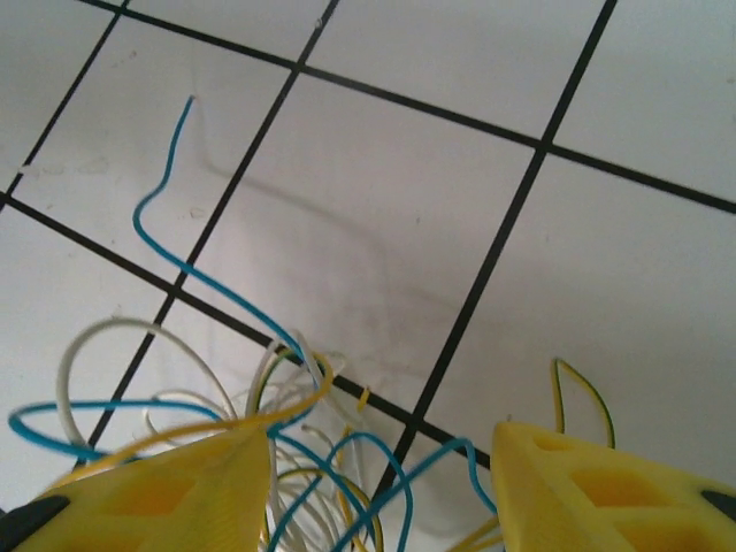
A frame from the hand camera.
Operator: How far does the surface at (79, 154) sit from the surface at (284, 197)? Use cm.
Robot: About 10.0 cm.
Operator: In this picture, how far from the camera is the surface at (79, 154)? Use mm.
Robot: About 194 mm.
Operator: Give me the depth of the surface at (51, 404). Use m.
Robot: About 0.167 m.
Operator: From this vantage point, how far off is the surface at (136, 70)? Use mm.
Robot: About 198 mm.
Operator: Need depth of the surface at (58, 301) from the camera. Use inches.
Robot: About 7.1 in.
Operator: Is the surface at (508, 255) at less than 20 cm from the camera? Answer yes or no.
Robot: Yes.
